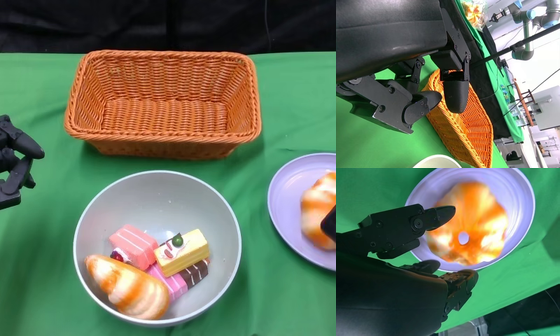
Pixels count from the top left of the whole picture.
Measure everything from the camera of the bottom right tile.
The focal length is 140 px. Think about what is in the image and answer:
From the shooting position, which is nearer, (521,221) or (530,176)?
(530,176)

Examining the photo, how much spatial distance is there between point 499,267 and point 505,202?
0.522 feet

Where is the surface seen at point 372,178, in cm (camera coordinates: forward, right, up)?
(16.0, -9.3, 8.8)

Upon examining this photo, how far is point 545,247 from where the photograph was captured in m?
0.284

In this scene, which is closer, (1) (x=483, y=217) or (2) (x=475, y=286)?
(1) (x=483, y=217)

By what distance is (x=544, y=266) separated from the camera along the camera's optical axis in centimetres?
33.1

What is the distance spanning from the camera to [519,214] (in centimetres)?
21.3

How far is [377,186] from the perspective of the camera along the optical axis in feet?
0.548

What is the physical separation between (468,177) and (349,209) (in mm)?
162

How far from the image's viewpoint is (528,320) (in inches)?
25.23

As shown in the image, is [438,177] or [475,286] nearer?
[438,177]

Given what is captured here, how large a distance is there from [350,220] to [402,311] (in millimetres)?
182

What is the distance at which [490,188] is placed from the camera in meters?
0.180

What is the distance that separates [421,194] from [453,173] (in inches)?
1.76

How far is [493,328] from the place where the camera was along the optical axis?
0.716 m

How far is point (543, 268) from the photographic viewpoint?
33.6 cm

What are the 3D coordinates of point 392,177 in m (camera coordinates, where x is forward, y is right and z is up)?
(0.163, -0.069, 0.090)

